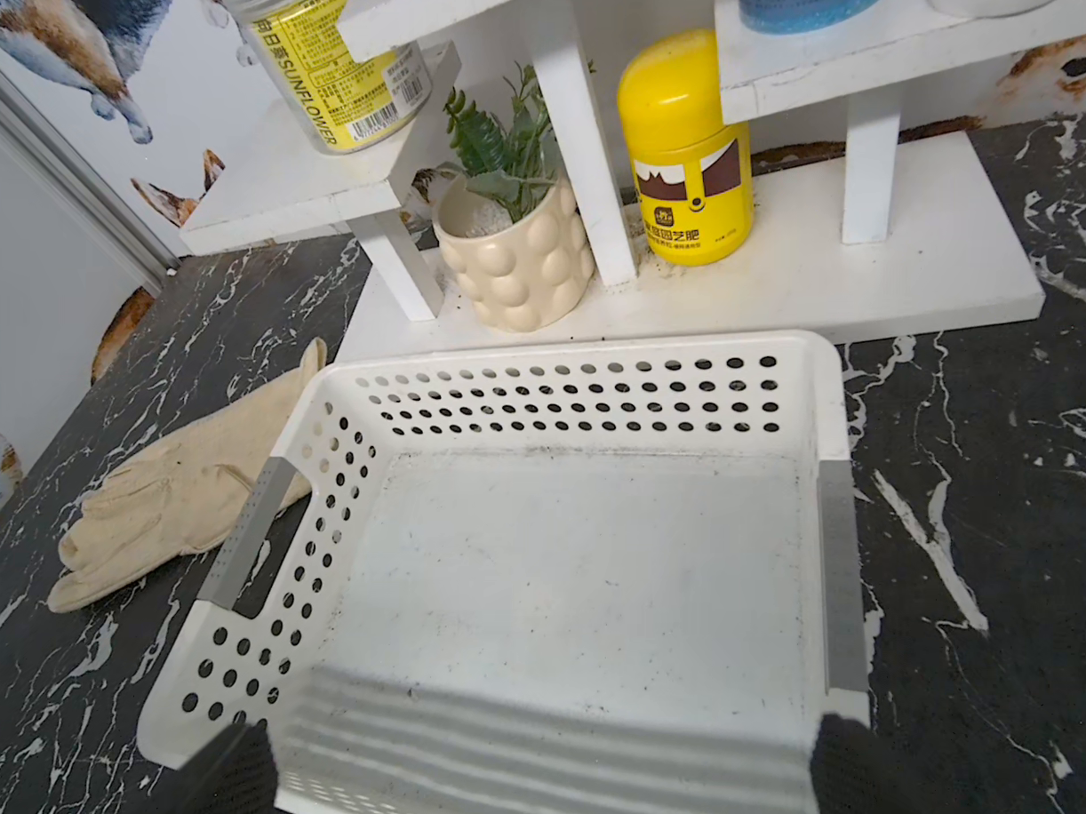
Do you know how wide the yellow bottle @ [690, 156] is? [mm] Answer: The estimated width of the yellow bottle @ [690, 156] is 68mm.
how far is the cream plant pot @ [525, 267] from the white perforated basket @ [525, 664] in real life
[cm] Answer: The direct distance between the white perforated basket @ [525, 664] and the cream plant pot @ [525, 267] works out to 22.2cm.
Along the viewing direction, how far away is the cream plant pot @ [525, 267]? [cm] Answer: The cream plant pot @ [525, 267] appears at a camera distance of 38.6cm.
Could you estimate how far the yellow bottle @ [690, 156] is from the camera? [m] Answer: Looking through the camera, the yellow bottle @ [690, 156] is about 0.345m away.
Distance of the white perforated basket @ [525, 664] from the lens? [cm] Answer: Seen from the camera, the white perforated basket @ [525, 664] lies at a depth of 31.0cm.
